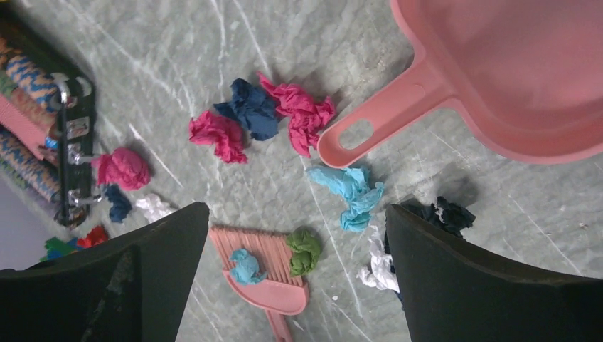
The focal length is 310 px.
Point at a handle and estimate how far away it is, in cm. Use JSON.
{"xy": [417, 90], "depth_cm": 16.5}
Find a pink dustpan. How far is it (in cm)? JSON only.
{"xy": [508, 65], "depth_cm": 17.1}
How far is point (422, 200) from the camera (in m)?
0.233
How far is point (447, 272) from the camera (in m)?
0.083
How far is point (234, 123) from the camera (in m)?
0.275
